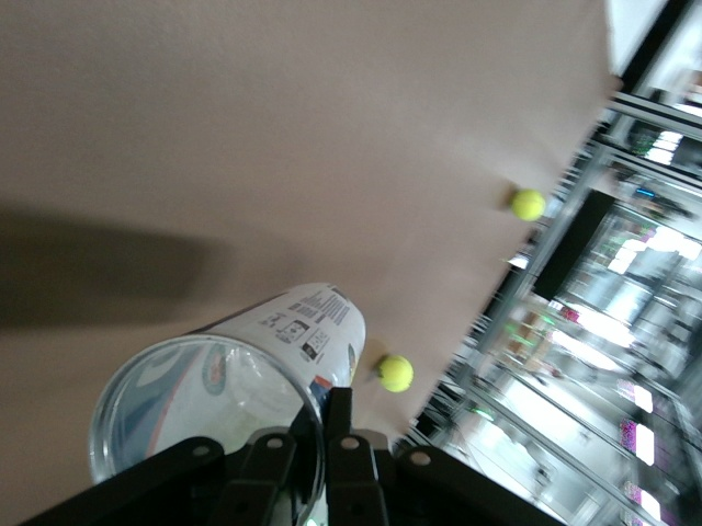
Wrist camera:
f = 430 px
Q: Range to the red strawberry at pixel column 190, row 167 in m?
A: Red strawberry not visible.
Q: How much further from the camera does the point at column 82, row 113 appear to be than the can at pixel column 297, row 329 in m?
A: 0.050 m.
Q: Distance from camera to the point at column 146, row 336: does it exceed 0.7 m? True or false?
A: False.
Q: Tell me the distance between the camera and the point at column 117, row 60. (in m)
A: 0.217 m.
